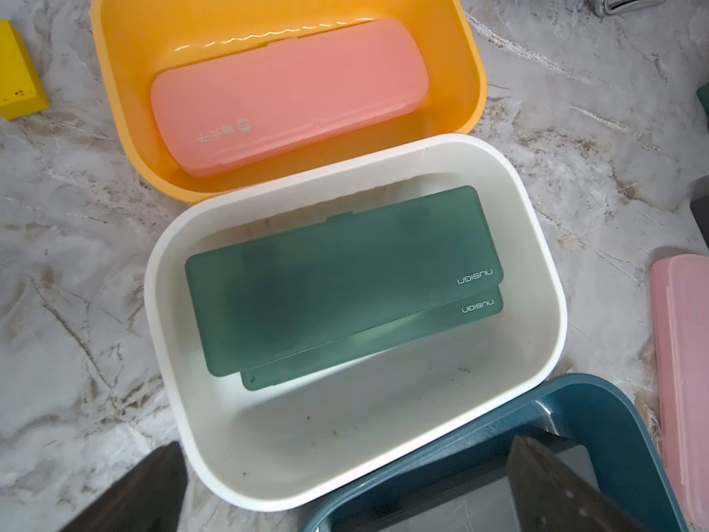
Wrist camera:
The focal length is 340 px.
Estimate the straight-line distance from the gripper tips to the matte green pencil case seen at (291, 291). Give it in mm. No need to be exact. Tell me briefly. About 118 mm.
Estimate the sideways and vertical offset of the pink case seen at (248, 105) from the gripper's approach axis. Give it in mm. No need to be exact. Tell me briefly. Go 74 mm left and 76 mm up.
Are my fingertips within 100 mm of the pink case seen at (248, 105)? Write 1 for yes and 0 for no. 0
